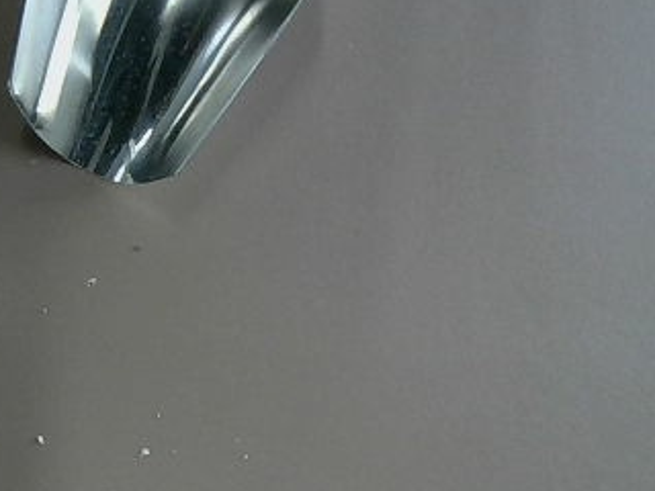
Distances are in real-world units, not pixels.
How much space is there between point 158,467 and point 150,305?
0.201ft

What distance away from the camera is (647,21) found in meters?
0.383

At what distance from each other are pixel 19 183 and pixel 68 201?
20 millimetres

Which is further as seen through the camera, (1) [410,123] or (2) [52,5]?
(1) [410,123]

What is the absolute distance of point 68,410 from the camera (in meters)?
0.349

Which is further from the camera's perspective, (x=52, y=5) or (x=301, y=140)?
(x=301, y=140)

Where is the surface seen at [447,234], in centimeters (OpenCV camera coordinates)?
(4.6, -0.4, 36.9)

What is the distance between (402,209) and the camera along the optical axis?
1.206 feet

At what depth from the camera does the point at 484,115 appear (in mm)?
373

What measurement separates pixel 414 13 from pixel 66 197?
15.1 centimetres

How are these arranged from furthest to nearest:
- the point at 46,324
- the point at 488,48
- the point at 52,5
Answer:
the point at 488,48 > the point at 46,324 > the point at 52,5

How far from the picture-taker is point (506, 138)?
374 millimetres

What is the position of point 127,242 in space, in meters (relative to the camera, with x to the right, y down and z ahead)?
(-0.076, -0.001, 0.354)

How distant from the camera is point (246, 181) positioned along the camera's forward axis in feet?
1.183

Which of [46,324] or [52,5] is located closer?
[52,5]

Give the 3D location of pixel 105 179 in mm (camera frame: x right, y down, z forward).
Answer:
(-84, -25, 354)

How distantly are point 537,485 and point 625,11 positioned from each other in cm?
18.9

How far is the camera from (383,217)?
14.43 inches

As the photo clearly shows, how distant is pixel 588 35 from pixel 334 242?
0.129m

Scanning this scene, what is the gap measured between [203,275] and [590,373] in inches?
6.09

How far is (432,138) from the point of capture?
37.0 cm

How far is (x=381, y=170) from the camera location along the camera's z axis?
367mm

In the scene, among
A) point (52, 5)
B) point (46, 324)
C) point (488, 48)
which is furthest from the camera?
point (488, 48)
